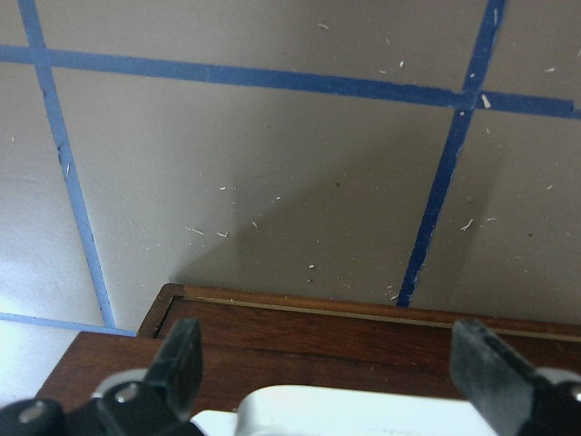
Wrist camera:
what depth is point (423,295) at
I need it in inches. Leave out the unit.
12.2
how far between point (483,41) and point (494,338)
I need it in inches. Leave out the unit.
6.1
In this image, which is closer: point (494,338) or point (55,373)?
point (494,338)
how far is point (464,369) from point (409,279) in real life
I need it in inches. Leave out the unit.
6.9
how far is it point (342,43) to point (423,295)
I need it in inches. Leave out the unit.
7.4
